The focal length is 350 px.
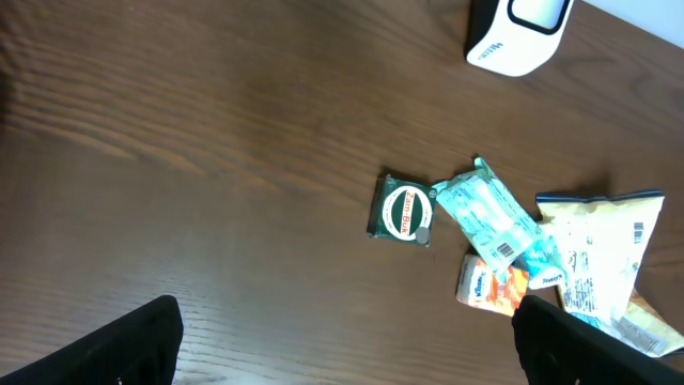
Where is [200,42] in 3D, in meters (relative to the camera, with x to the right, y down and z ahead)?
(-0.139, -0.145, 0.331)

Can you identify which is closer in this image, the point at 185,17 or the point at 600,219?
the point at 185,17

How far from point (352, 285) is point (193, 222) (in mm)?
168

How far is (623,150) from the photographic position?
1.616ft

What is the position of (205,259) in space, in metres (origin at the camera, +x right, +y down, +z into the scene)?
(-0.130, 0.062, 0.323)

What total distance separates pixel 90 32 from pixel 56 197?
0.148 m

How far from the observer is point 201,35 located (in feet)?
1.088

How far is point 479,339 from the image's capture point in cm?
40.7

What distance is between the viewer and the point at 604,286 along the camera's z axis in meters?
0.395

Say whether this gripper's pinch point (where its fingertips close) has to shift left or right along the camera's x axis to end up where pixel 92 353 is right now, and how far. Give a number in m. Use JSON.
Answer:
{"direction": "left", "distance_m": 0.049}

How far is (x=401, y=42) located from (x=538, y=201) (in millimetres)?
260

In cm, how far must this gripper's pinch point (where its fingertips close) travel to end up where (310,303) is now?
26.9

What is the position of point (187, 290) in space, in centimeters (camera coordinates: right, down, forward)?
(-14.5, 8.9, 31.7)

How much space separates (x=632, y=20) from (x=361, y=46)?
43.5cm

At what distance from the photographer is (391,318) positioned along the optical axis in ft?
1.231

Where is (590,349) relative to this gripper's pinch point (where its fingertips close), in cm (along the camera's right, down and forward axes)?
(4.7, -0.4, -3.0)

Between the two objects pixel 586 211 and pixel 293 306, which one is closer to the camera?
pixel 293 306

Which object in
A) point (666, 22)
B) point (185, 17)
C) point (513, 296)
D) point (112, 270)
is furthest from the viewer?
point (666, 22)

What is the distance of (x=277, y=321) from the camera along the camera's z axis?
0.340m

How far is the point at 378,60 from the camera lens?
0.385 metres

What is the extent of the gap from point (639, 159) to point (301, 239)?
506 mm

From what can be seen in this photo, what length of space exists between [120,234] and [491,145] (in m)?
0.407

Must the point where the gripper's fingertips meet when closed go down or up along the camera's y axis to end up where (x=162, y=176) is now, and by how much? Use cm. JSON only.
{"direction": "up", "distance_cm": 4.9}

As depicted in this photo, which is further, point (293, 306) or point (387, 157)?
point (387, 157)

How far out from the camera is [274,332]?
0.338 m

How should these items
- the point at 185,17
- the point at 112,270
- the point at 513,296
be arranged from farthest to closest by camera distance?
1. the point at 513,296
2. the point at 185,17
3. the point at 112,270

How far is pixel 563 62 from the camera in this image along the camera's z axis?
0.467 m
